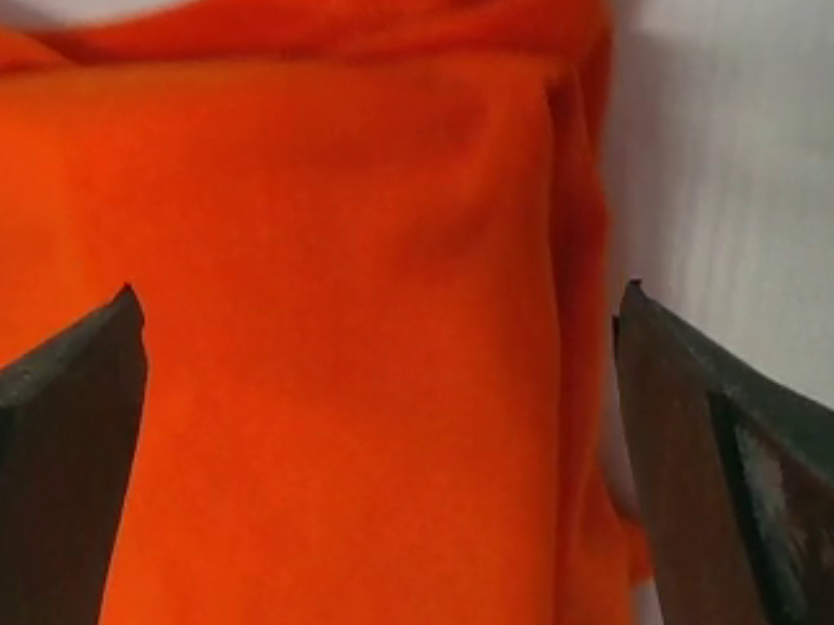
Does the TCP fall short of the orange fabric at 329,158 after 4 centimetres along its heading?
Yes
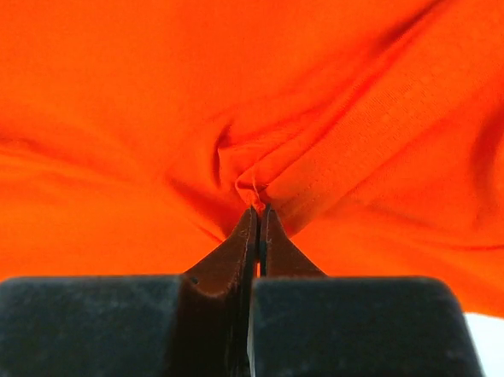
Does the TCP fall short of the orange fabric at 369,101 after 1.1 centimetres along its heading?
Yes
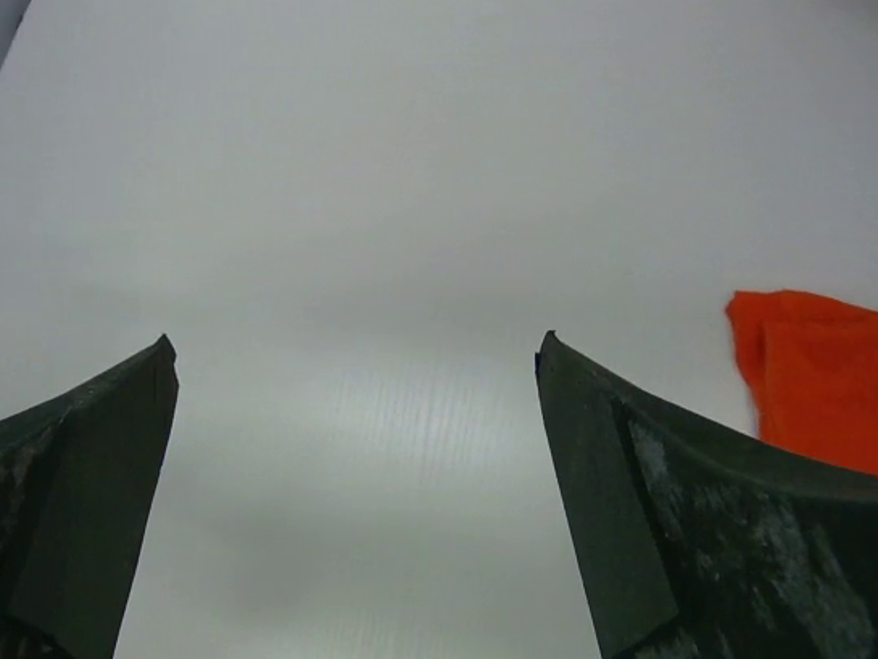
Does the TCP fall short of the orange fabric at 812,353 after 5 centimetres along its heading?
Yes
